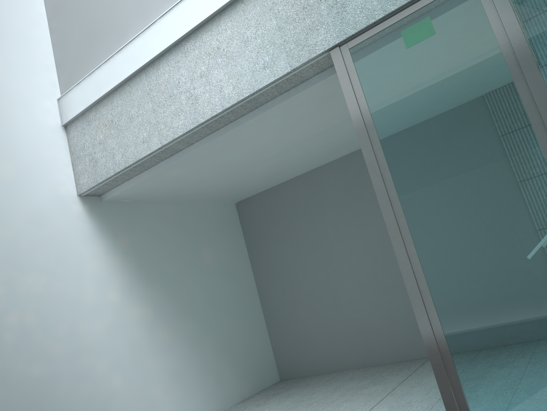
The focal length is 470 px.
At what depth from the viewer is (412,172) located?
7.63 ft

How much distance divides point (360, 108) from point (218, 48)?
1087 millimetres

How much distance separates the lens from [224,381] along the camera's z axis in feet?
14.6

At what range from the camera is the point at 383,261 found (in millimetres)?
4455

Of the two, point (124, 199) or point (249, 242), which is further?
point (249, 242)

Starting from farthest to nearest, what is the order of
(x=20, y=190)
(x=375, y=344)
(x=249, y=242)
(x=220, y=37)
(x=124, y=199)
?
(x=249, y=242), (x=375, y=344), (x=124, y=199), (x=20, y=190), (x=220, y=37)

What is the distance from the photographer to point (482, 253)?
2.13 meters

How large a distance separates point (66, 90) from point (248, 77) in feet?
6.49

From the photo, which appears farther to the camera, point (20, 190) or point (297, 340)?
point (297, 340)

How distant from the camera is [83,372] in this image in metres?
3.40

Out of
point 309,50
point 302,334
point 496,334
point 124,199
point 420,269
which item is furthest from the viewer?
point 302,334

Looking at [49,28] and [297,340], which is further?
[297,340]

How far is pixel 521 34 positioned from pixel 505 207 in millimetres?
756

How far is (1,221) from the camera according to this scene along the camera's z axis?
331 cm

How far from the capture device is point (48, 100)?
3960 millimetres

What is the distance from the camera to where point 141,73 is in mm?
3461

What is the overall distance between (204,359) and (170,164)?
1.91 meters

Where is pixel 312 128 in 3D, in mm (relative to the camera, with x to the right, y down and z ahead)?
(304, -467, 3669)

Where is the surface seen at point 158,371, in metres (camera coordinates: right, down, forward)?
(-0.95, 1.51, 3.91)

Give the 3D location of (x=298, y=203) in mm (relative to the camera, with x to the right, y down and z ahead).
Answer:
(263, 148, 5014)

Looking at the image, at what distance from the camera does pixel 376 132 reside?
2.44 m

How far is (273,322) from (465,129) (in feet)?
11.6

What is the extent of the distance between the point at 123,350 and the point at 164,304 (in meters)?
0.58
